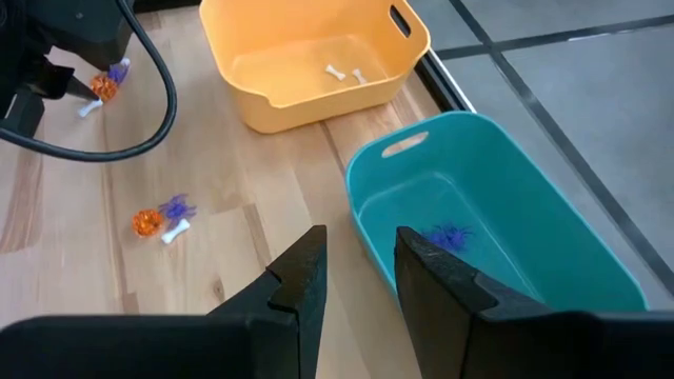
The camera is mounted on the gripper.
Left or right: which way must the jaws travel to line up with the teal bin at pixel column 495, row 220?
right
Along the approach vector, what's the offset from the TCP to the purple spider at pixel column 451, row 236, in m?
0.182 m
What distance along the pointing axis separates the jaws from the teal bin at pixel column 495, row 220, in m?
0.187 m
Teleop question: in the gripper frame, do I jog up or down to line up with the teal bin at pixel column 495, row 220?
down
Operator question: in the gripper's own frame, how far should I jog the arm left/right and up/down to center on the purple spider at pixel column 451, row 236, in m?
0.097 m right, 0.095 m down
